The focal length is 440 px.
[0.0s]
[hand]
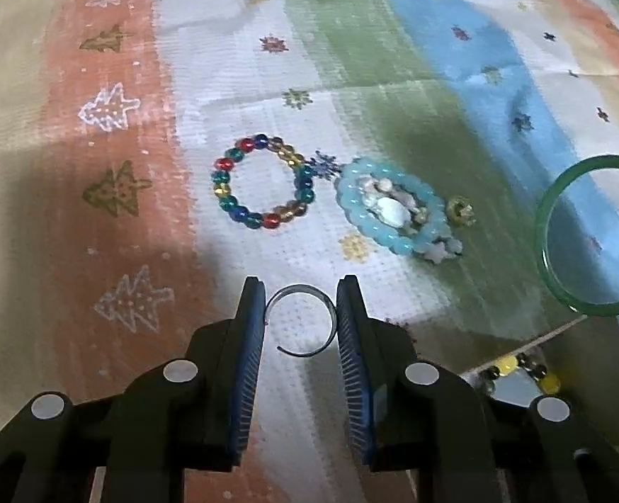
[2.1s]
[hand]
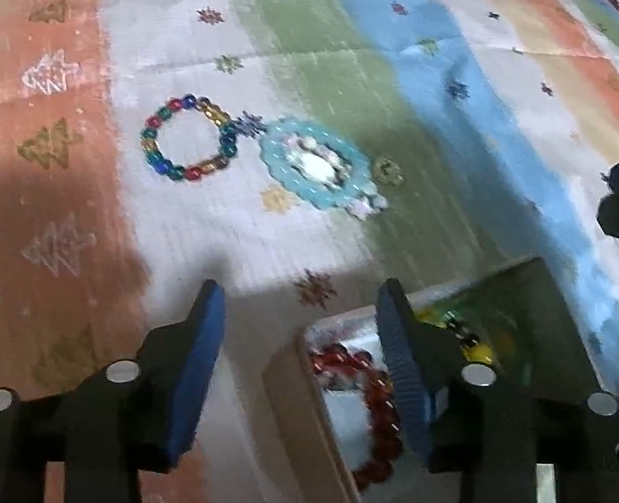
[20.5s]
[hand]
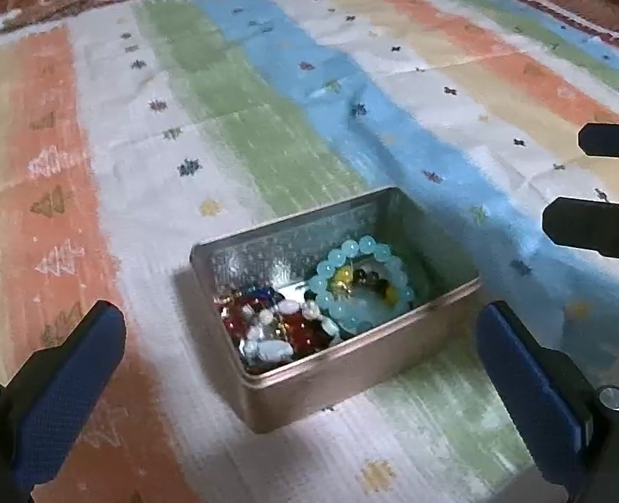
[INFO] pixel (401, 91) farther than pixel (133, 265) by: 18.4 centimetres
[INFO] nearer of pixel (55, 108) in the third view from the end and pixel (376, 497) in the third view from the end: pixel (376, 497) in the third view from the end
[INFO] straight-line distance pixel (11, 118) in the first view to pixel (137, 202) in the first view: 12.5 centimetres
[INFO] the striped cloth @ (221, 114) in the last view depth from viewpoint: 43.9 centimetres
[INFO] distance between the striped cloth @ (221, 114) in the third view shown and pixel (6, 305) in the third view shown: 29.0 centimetres
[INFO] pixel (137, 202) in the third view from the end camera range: 24.1 centimetres
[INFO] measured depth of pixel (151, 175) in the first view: 25.1 centimetres
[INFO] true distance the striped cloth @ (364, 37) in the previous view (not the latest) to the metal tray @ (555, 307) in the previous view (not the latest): 27.6 centimetres
